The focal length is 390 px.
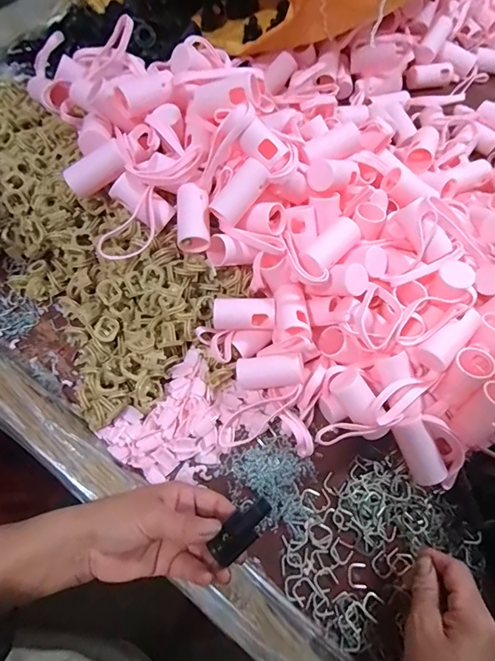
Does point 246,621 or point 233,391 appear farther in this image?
point 233,391

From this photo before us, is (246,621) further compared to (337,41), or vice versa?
(337,41)

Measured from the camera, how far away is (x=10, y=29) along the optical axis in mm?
534

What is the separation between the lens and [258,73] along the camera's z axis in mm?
405

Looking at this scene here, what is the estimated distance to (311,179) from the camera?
402mm

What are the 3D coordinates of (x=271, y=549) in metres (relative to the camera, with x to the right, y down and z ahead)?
(0.021, 0.198, 0.363)

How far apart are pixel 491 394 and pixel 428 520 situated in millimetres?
132

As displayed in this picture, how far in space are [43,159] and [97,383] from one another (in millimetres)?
279

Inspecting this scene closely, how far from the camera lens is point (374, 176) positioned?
1.441ft

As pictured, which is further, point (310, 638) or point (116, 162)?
point (116, 162)

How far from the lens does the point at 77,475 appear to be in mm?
356

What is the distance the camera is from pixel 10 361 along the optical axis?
15.54 inches

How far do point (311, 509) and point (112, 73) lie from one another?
53.3 cm

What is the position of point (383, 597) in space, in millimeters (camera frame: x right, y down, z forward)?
(120, 235, 356)

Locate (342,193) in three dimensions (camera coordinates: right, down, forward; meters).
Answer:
(0.103, -0.150, 0.420)

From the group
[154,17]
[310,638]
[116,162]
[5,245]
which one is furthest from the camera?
[154,17]

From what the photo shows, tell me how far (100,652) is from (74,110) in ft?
1.857

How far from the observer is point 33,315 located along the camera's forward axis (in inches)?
16.70

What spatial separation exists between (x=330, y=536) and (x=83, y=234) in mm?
392

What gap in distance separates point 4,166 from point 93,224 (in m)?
0.128

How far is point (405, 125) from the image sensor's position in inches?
21.32

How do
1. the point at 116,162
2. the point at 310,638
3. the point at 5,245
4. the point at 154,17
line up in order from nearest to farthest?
the point at 310,638 → the point at 116,162 → the point at 5,245 → the point at 154,17

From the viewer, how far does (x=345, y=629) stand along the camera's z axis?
34.3 centimetres
